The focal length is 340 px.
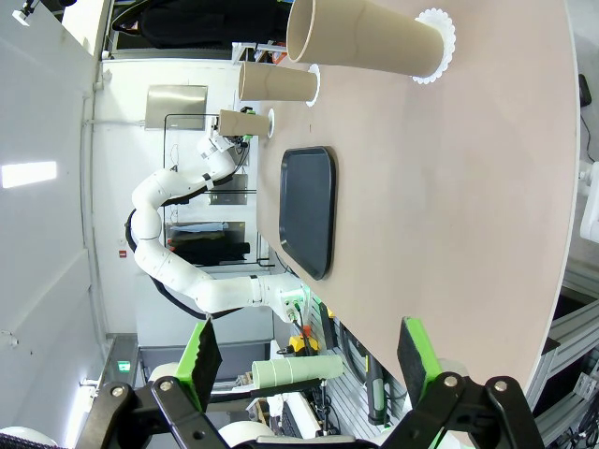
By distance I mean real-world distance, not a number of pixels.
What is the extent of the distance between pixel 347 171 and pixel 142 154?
415.8 centimetres

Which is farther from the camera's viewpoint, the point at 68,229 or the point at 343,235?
the point at 68,229

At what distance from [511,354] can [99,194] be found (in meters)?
4.67

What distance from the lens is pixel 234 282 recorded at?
113.2 centimetres

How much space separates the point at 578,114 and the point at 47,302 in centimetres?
351.3

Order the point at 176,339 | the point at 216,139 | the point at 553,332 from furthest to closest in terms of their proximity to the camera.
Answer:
the point at 176,339 > the point at 216,139 > the point at 553,332

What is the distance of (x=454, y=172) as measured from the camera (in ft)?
1.06

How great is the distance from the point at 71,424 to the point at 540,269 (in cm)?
398.9

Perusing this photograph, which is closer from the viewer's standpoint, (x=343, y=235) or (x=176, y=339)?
(x=343, y=235)

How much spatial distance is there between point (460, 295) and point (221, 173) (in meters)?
1.07

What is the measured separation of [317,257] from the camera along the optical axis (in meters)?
0.69

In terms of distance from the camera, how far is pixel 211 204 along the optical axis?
172.30 inches

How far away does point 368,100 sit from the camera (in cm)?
48.0

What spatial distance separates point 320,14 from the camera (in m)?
0.25

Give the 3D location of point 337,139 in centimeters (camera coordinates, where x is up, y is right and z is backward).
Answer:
(17.0, 6.4, -59.3)

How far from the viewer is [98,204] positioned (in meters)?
3.92

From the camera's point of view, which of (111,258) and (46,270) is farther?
(111,258)

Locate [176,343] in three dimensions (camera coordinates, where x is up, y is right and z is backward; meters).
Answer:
(-1.598, -1.827, -4.560)

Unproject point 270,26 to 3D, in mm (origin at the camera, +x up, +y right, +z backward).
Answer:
(1517, -224, -2155)

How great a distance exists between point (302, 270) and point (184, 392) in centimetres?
70.5

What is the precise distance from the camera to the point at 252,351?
16.390ft

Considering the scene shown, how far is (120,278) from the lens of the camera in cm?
419.2

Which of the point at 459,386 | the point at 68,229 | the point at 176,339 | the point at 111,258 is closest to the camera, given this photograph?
the point at 459,386
